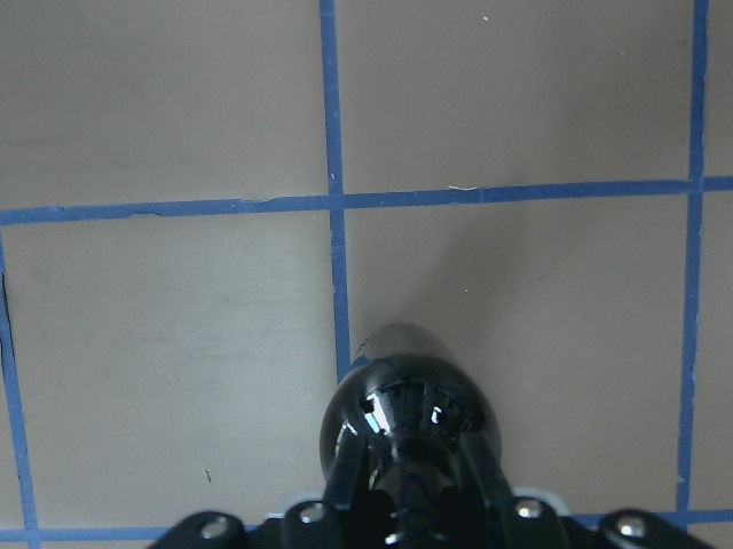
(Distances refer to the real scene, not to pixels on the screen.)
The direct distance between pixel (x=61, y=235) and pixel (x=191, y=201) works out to 9.6 cm.
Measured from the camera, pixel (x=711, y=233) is 35.7 cm away.
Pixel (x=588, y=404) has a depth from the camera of 37.4 cm.
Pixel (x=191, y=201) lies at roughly 36.3 cm from the camera.
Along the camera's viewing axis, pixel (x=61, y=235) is 36.8 cm out.
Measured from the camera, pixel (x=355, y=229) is 36.3 cm away.
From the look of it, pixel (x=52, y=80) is 35.5 cm from the camera.
